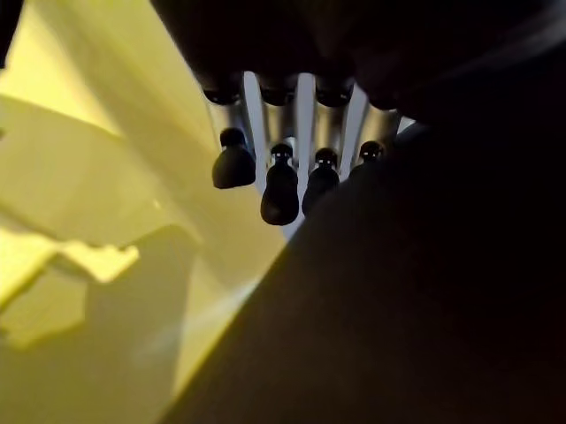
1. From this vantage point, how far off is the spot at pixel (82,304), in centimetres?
10.1 centimetres
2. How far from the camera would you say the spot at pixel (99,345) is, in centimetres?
10.2 centimetres
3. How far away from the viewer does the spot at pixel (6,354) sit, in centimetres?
8.7 centimetres
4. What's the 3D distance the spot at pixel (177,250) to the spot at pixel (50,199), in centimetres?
5.8 centimetres
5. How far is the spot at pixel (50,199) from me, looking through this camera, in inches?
3.9 inches
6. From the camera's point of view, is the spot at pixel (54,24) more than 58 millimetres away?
Yes
